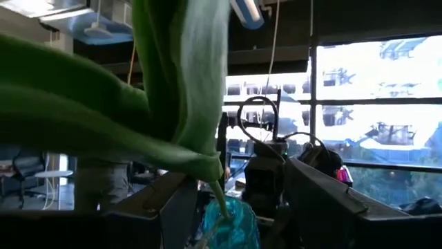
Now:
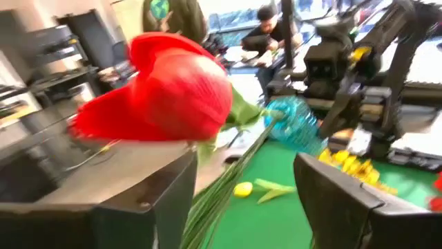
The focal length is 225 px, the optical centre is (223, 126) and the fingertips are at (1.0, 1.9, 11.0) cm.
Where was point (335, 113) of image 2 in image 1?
[278, 229]
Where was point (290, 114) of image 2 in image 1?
[236, 217]
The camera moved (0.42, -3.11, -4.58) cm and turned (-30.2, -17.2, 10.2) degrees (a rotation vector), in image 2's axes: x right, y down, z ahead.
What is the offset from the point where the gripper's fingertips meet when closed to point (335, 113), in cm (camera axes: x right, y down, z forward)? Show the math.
Match in image 1: (278, 229)
Lens distortion: small
Without the rotation = (278, 229) rotated by (30.2, 17.2, -10.2) degrees = (359, 90)
Disparity in x = 359 - 335 = 24 px
Pixels from centre = 359 - 223 = 136 px
Depth = (focal length * move right - pixels from centre * move ahead) / disparity = (225 * 0.42 - 136 * (-4.58)) / 24 = (94.5 - (-622.88)) / 24 = 717.38 / 24 = 29.9 cm
Right of the camera = (x - centre x) * depth / focal length = (335 - 223) * 29.9 / 225 = 14.9 cm
Down from the camera = (y - centre y) * depth / focal length = (113 - 126) * 29.9 / 225 = -1.7 cm
Offset = (right, down, depth) - fingertips = (14.9, -1.7, 29.9) - (1.0, 1.9, 11.0) = (13.9, -3.6, 18.9) cm
Would the fingertips close on that exact spot? no
